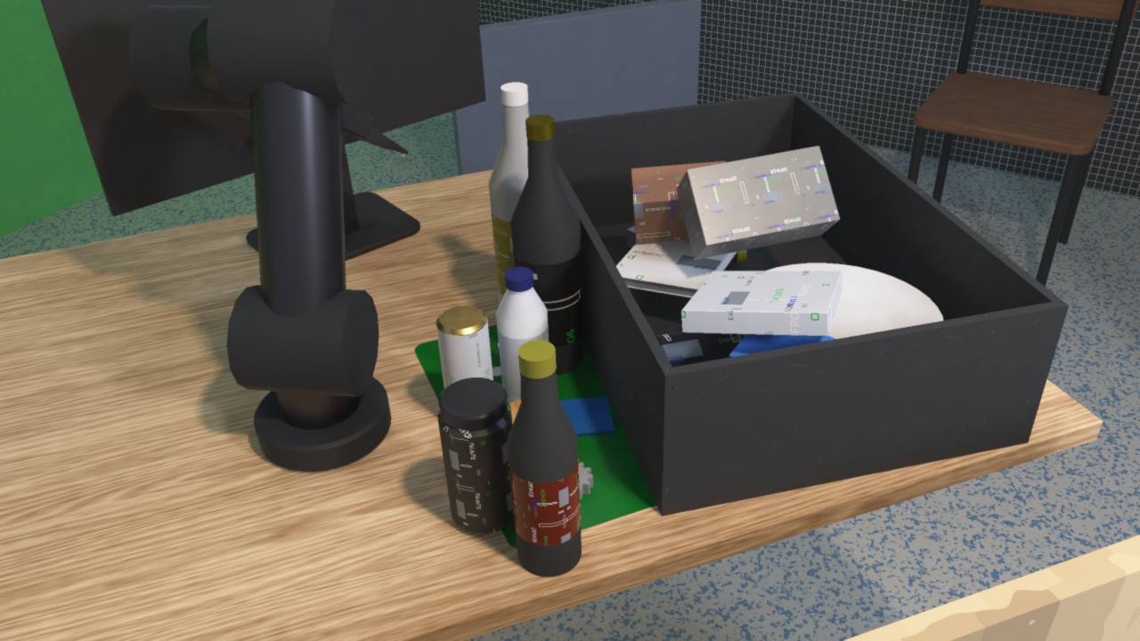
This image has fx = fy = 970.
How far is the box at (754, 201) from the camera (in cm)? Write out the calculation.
Physical size ~ 17.4 cm
Edge pixels: (683, 216), (830, 187)
Apparent size = sqrt((830 - 683)**2 + (216 - 187)**2) = 150 px
Distance = focal length * physical size / apparent size = 970 * 17.4 / 150 = 112.5 cm
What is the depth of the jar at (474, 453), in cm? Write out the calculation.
Physical size ~ 15.1 cm
Edge pixels: (473, 377), (476, 532)
Apparent size = sqrt((476 - 473)**2 + (532 - 377)**2) = 155 px
Distance = focal length * physical size / apparent size = 970 * 15.1 / 155 = 94.5 cm
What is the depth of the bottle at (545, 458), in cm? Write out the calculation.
Physical size ~ 5.8 cm
Edge pixels: (509, 460), (577, 457)
Apparent size = sqrt((577 - 509)**2 + (460 - 457)**2) = 68 px
Distance = focal length * physical size / apparent size = 970 * 5.8 / 68 = 82.7 cm
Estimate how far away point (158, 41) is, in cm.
98.5
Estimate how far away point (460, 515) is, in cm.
91.3
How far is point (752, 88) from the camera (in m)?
3.68
